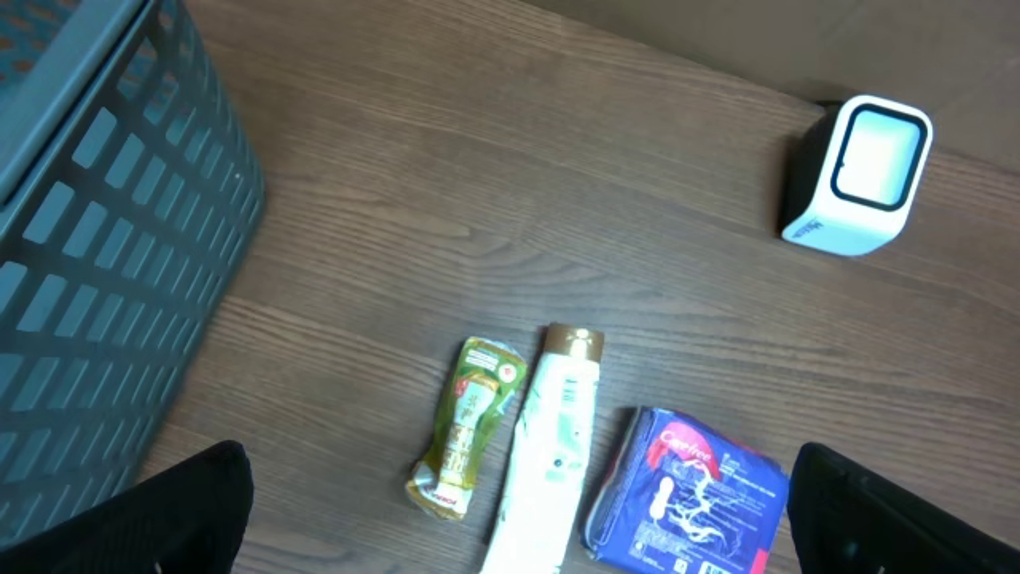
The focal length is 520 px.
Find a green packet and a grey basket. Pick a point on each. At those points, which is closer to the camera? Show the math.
Green packet: pixel (490, 372), depth ~ 39.9 cm
Grey basket: pixel (133, 188), depth ~ 25.4 cm
Depths: 25.4 < 39.9
Answer: grey basket
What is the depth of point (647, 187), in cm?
50.3
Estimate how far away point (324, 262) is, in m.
0.45
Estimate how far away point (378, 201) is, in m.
0.47
